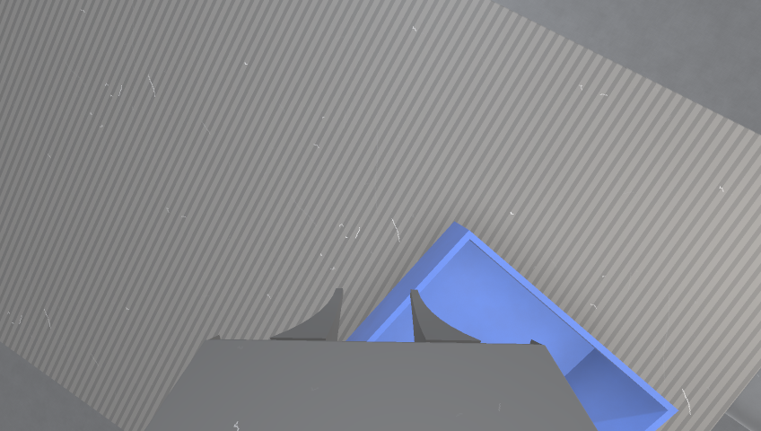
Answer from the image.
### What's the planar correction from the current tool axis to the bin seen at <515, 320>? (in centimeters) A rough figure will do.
right by 13 cm, down by 11 cm

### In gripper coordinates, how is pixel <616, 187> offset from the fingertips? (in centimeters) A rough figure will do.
right by 22 cm, up by 1 cm, forward by 14 cm

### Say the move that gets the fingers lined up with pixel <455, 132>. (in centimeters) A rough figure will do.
right by 8 cm, up by 5 cm

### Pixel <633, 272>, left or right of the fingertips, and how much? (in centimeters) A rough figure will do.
right by 24 cm

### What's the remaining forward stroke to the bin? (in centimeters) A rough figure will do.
9 cm

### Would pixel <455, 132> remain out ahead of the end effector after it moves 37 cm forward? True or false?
false

